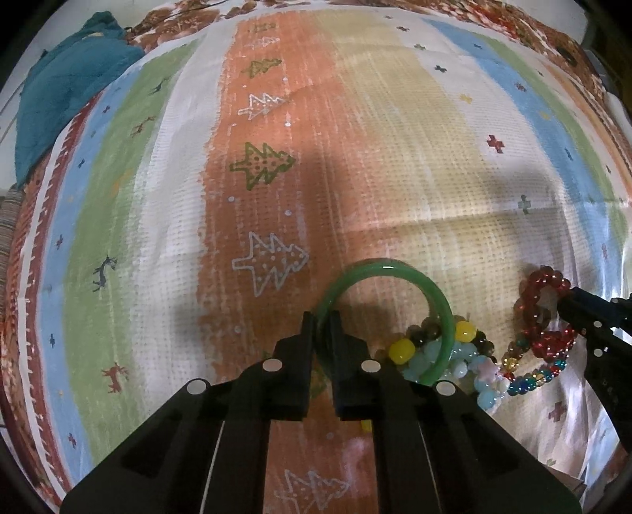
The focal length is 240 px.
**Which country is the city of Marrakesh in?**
Marrakesh is in Morocco.

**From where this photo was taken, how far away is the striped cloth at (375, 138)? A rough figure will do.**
The striped cloth at (375, 138) sits about 15 cm away.

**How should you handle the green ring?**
Hold it gently but securely and avoid dropping or knocking it, since it could be brittle.

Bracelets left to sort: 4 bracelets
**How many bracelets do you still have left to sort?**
You have 4 bracelets left to sort.

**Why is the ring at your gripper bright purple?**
The ring at your gripper is actually green, not purple.

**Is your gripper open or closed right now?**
Mostly closed, around the green ring.

